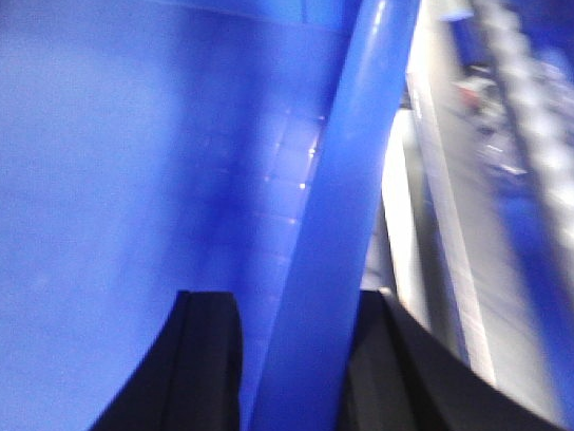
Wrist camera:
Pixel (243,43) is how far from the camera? Roughly 32.4 centimetres.
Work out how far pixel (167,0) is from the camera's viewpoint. Estimated at 33.5 centimetres.
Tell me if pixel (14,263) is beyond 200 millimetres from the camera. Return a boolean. true
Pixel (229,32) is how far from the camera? It's about 32.7 centimetres away.
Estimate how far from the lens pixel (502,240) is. Maybe 35.3 centimetres.
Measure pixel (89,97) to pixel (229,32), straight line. Somewhere around 9.7 centimetres.
